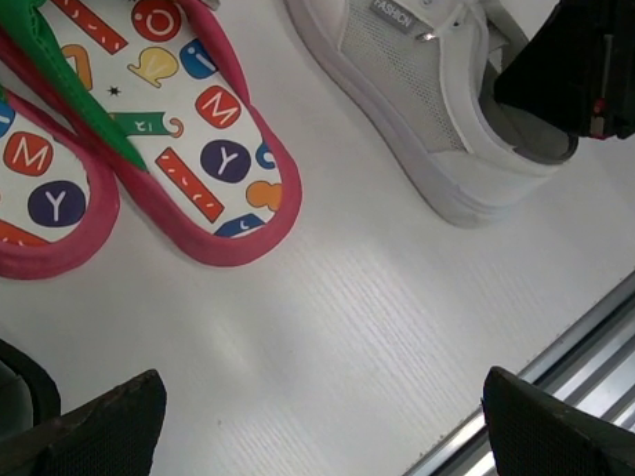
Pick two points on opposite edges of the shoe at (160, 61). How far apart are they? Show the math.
Real size ~ 9.1 cm
Opposite edges: (83, 135), (211, 14)
Size in the image = sqrt((211 - 83)**2 + (135 - 14)**2) = 176 px
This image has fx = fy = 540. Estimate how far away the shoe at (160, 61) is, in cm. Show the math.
Depth = focal length * real size / size in the image = 540 * 9.1 / 176 = 27.9 cm
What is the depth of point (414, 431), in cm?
35.5
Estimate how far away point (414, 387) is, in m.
0.356
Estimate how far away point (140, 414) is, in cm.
12.9
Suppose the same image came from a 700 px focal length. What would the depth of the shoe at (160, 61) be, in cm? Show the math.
Depth = focal length * real size / size in the image = 700 * 9.1 / 176 = 36.2 cm
